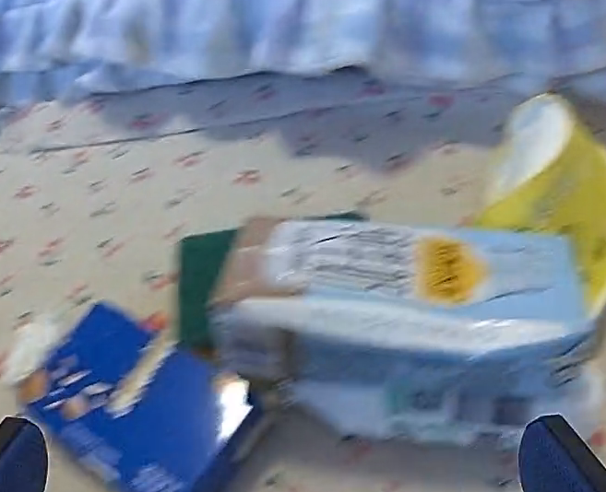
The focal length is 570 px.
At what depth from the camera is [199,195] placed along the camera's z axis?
314 mm

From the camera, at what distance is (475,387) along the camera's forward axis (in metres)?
0.17

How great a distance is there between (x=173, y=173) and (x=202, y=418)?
0.17 meters

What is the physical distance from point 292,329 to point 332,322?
0.01 m

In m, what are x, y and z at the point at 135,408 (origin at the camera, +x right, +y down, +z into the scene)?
(-0.063, 0.061, 0.202)

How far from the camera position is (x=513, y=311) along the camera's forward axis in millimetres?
165

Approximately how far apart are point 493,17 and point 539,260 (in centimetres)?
16.4

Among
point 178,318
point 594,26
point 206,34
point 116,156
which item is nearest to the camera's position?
point 178,318

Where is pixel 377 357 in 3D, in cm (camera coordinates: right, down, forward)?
(2.2, 3.3, 16.7)

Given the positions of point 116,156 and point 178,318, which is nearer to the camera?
point 178,318

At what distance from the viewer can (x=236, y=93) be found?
0.36 m

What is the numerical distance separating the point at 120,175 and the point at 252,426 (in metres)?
0.20

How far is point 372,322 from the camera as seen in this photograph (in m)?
0.17

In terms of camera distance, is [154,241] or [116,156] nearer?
[154,241]

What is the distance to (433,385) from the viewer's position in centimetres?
17.2

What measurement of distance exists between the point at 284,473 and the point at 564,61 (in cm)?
25.7

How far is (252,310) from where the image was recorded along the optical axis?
170mm

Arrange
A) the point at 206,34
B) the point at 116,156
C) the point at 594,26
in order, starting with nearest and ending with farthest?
the point at 594,26, the point at 206,34, the point at 116,156

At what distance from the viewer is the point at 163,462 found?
0.610 ft

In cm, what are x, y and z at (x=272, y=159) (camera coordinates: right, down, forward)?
(-1.8, -5.0, 32.8)

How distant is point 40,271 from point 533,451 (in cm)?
26.9

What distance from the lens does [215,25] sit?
310mm

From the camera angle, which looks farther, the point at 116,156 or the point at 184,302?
the point at 116,156
